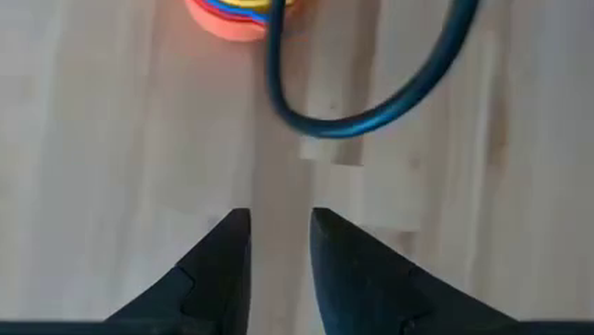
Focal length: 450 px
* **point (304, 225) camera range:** 32 cm.
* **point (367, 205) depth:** 33 cm.
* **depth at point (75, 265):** 29 cm.
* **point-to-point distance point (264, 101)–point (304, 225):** 9 cm.
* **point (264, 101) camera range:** 32 cm.
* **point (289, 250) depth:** 32 cm.
